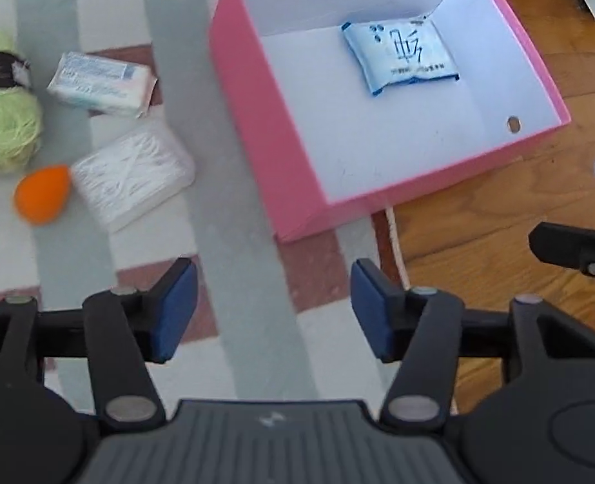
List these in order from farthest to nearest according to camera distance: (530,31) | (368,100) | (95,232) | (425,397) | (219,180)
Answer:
(530,31), (368,100), (219,180), (95,232), (425,397)

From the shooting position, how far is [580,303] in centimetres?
49.3

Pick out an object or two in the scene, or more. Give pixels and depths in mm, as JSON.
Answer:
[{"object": "blue-and-white tissue pack", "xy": [400, 56], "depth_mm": 461}, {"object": "pink box", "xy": [245, 119], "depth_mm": 393}, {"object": "orange egg-shaped sponge", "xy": [42, 194], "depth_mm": 326}, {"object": "striped rug", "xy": [238, 229], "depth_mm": 400}, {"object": "white wipes pack", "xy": [102, 84], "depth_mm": 369}]

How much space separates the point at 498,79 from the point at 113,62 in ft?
1.291

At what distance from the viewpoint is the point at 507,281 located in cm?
46.9

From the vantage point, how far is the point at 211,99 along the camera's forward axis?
416 mm

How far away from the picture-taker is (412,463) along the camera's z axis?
0.183 feet

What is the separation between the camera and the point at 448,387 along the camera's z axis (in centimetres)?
7.1

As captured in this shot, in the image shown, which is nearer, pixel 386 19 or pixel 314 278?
pixel 314 278

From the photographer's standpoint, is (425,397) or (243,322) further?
(243,322)

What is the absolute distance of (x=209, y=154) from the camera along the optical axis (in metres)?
0.406

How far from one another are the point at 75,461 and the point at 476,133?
0.520 meters

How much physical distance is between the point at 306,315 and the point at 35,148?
0.261m

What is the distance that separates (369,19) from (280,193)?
0.245 meters

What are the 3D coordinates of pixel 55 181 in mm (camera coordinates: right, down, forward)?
(-183, -41, 331)

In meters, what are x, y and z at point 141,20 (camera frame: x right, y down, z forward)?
(-0.152, -0.211, 0.415)

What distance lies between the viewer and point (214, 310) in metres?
0.379

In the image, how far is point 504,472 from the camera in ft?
0.172
